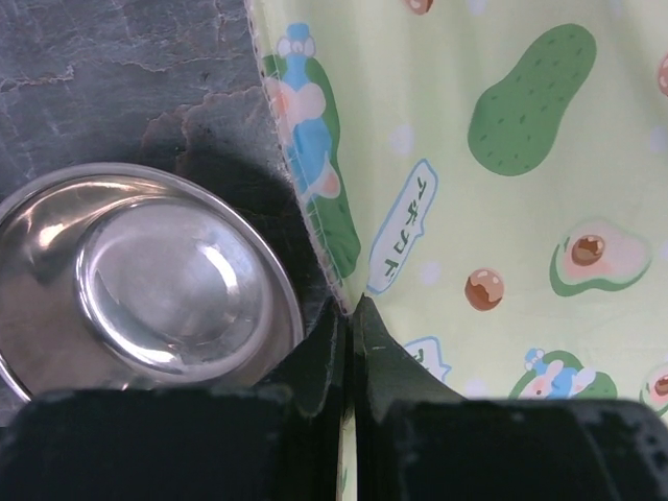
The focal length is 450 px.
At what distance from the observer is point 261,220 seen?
21.0 centimetres

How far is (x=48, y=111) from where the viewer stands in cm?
20.2

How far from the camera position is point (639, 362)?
19.4 centimetres

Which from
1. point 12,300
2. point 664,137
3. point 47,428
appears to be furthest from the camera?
point 12,300

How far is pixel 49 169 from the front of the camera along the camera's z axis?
21.1 cm

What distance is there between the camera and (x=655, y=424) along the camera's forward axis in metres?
0.031

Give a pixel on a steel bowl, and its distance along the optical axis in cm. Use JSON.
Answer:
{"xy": [133, 283], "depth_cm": 22.5}

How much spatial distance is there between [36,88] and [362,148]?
5.75 inches

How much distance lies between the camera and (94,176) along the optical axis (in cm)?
17.3

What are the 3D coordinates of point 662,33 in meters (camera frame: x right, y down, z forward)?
(0.118, -0.078, 0.155)

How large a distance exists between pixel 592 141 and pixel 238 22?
0.484ft

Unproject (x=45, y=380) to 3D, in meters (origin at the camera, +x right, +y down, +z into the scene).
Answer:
(-0.131, 0.059, 0.210)

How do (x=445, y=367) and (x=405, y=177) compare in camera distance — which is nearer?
(x=405, y=177)

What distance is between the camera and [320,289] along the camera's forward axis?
22.0 centimetres

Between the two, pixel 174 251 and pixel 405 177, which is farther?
pixel 174 251

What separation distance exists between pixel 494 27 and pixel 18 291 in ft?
0.728

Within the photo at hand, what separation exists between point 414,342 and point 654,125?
0.126m

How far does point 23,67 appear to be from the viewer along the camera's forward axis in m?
0.196
